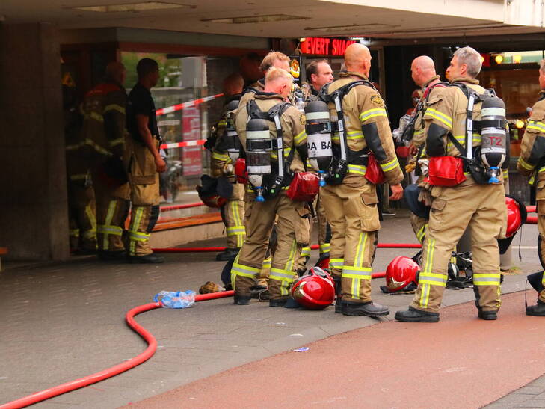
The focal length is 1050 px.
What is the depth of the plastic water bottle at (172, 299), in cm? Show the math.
Opposite edges: (153, 300), (195, 298)
Real size: about 34.8 cm
Apparent size = sqrt((195 - 153)^2 + (300 - 298)^2) = 42 px
Distance from the camera = focal length * real size / apparent size = 1050 * 34.8 / 42 = 870.0 cm
